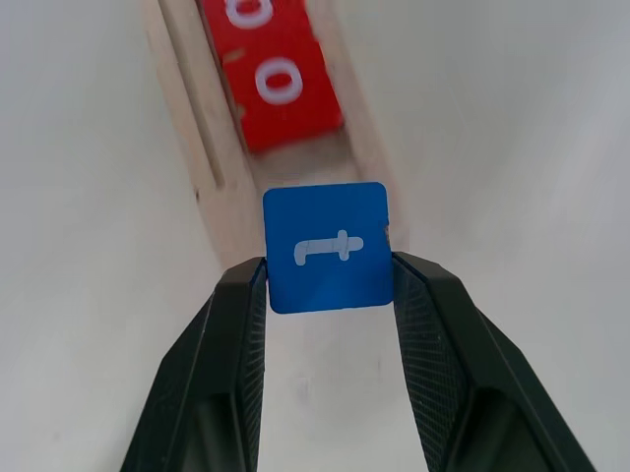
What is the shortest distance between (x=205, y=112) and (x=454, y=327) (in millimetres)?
97

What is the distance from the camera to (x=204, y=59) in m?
0.121

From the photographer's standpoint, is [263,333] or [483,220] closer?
[263,333]

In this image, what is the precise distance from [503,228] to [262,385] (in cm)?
10.5

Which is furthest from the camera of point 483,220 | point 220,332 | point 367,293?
point 483,220

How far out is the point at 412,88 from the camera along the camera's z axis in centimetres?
14.4

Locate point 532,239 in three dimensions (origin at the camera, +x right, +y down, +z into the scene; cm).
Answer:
(8.3, 0.1, 14.3)

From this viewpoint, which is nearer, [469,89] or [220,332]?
[220,332]

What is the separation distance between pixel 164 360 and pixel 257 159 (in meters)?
0.078

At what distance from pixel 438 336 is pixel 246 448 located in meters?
0.038

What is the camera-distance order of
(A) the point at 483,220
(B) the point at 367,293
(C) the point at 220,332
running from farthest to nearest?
(A) the point at 483,220
(B) the point at 367,293
(C) the point at 220,332

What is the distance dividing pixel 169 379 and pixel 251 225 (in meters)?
0.065

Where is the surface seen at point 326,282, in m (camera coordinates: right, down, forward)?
(0.004, 0.011, 0.094)

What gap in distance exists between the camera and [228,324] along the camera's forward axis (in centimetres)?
6.8

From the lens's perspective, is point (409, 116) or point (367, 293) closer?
point (367, 293)

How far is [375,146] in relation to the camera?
13.1 cm

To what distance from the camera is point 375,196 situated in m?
0.099

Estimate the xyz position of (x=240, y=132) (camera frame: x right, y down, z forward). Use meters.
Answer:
(-0.021, -0.032, 0.120)

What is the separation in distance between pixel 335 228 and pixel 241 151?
46 millimetres

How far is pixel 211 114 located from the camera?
0.400ft

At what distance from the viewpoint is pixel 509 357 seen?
6.3 centimetres

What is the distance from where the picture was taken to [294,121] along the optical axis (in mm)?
117

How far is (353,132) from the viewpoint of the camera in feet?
0.425
